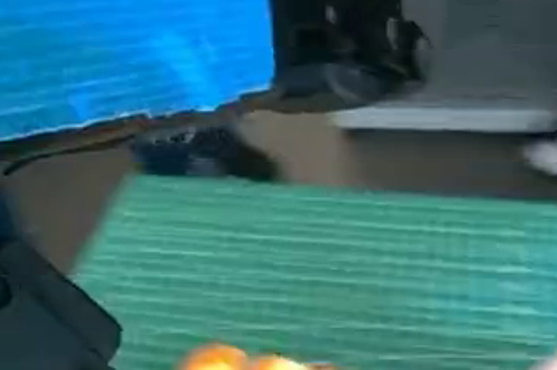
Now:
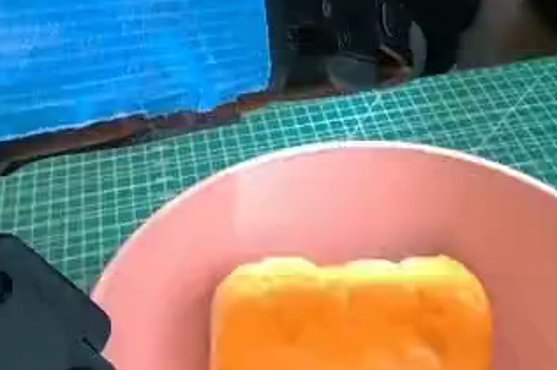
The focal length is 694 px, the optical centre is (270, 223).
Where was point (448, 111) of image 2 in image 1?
out of view
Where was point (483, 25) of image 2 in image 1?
out of view
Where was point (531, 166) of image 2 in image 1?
out of view
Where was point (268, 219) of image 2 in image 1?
out of view
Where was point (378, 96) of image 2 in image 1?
out of view
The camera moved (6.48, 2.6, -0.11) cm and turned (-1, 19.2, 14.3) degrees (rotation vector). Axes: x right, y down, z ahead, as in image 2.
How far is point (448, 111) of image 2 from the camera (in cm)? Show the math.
Same point in image 1: out of view, so can't triangulate
Depth by eye ≈ 44.3 cm
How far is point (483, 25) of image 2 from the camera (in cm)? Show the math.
Same point in image 1: out of view, so can't triangulate
Depth by eye ≈ 171.8 cm
